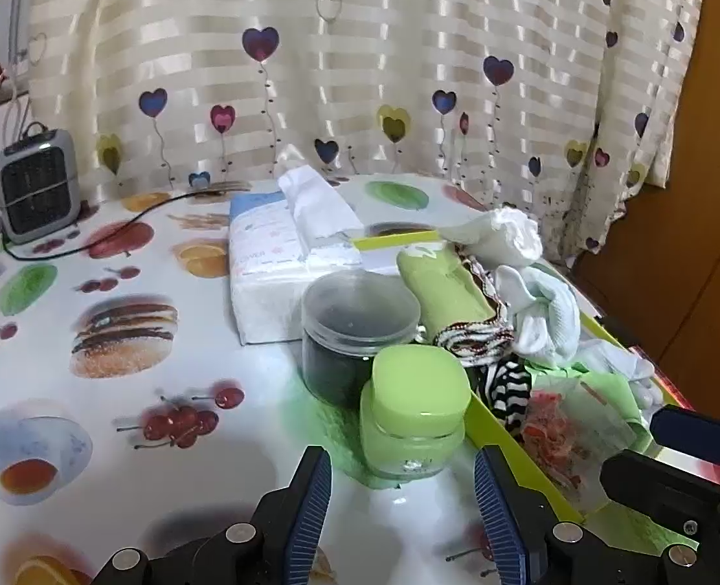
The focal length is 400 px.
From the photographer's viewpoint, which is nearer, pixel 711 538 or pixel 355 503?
pixel 711 538

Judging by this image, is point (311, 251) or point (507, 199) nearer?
point (311, 251)

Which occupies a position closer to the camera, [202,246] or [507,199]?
[202,246]

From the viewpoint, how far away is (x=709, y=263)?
0.68m

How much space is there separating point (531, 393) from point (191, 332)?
24.0 cm

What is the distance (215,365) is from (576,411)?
0.23m

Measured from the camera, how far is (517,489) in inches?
3.31

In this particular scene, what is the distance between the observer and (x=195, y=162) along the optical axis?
600 millimetres

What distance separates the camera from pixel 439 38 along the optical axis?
1.949ft

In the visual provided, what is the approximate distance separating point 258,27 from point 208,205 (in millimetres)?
343

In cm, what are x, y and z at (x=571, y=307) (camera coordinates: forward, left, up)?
(21.8, -12.7, -0.6)

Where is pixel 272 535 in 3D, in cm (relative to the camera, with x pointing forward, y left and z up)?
(7.3, 2.0, -5.1)

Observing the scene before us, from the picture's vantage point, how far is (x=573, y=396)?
198mm

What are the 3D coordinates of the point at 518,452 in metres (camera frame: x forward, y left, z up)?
(0.183, -0.082, -0.081)

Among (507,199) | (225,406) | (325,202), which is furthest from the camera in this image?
(507,199)

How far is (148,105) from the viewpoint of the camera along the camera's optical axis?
51.3 centimetres

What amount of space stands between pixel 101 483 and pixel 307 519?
171 mm

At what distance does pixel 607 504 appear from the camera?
7.37 inches

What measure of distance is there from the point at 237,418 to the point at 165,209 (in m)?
0.35

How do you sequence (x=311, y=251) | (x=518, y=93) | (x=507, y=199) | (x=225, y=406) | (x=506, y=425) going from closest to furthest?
(x=506, y=425)
(x=225, y=406)
(x=311, y=251)
(x=518, y=93)
(x=507, y=199)

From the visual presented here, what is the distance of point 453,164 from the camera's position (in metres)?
0.78

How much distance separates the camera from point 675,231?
0.77m
